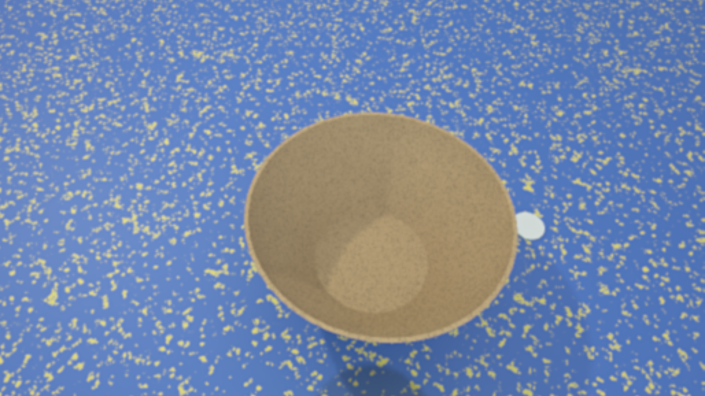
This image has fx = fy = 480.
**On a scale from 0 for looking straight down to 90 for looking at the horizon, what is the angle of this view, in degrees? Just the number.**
35

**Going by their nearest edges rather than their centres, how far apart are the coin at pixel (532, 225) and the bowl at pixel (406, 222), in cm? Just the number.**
6

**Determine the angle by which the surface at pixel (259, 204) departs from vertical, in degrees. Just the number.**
24

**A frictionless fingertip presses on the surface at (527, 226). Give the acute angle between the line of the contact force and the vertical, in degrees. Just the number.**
0

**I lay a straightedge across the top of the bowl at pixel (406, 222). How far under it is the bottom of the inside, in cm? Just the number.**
7

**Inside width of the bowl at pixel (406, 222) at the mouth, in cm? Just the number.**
16

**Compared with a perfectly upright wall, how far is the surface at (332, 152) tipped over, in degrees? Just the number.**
30

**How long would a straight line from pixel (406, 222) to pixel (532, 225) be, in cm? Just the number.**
10

